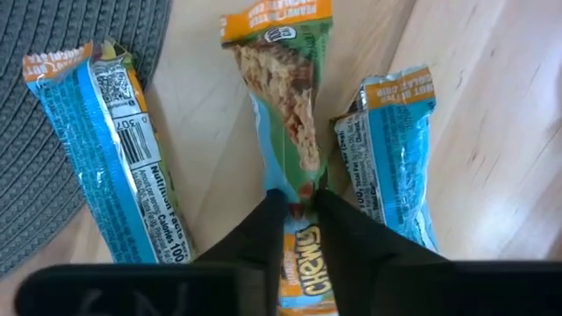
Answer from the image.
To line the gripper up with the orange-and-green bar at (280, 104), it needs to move 10 mm to the left.
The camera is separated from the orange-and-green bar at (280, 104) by 93 mm.
